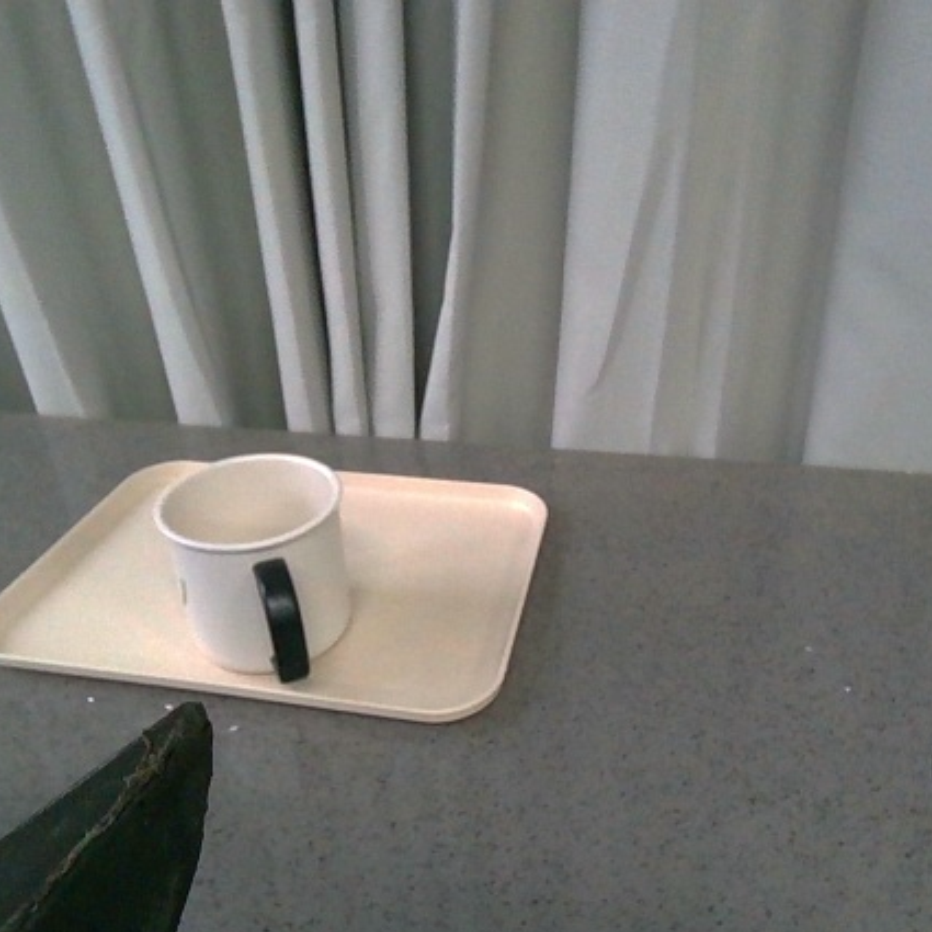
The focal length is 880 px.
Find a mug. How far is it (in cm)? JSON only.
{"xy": [290, 586], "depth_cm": 41.2}
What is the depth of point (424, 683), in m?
0.459
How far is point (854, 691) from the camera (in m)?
0.450
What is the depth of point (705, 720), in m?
0.434
